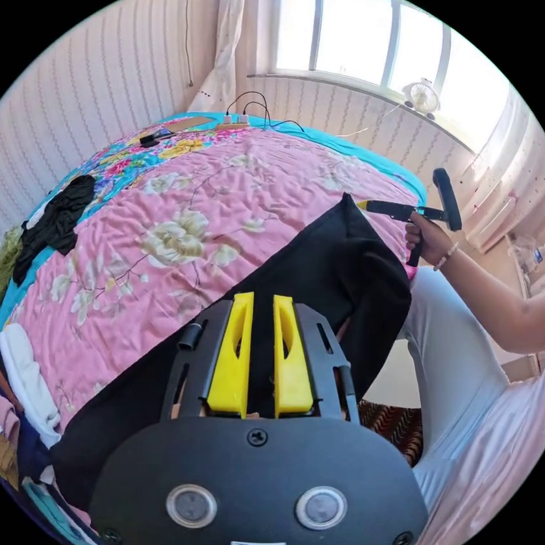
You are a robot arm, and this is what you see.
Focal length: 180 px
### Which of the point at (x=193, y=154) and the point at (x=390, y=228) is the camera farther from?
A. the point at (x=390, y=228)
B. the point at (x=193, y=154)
B.

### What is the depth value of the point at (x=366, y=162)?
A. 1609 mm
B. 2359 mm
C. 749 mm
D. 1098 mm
C.

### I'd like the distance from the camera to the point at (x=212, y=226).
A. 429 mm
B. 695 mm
A.

